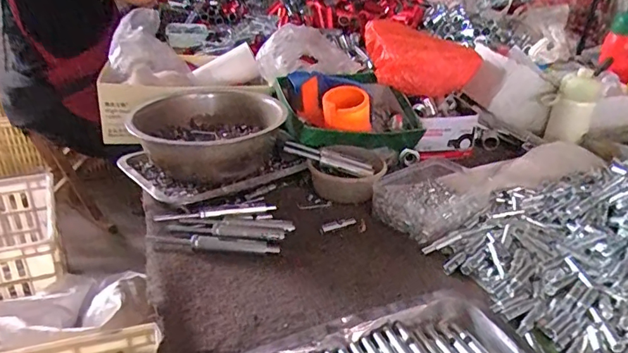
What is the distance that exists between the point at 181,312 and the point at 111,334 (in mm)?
410

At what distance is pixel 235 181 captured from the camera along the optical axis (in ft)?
2.205

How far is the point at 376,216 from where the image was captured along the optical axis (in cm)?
64.7

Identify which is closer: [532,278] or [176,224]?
[532,278]

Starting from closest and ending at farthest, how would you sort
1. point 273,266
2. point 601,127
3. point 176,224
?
1. point 273,266
2. point 176,224
3. point 601,127

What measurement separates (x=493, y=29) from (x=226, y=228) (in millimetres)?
923

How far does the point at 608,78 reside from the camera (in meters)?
0.880

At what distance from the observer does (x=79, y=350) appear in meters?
0.775

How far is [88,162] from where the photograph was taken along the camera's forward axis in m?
1.410

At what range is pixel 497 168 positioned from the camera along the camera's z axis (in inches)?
30.17

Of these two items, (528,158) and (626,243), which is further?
(528,158)

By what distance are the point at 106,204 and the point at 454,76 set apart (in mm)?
1196

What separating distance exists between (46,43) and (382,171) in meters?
0.874

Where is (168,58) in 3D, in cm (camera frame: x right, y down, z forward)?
(-27.7, -22.5, 90.8)

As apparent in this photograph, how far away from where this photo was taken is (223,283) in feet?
1.713

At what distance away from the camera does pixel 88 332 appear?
2.586 ft

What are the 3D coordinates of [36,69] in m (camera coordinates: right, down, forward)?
(-0.685, -0.265, 1.176)

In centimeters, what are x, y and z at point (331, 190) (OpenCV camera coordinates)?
(2.5, 1.9, 67.1)

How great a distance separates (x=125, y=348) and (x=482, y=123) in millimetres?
756

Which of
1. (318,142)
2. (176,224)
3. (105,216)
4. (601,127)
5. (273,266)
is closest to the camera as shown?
(273,266)

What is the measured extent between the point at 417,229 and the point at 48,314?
2.388ft

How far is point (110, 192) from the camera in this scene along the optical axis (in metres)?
1.499
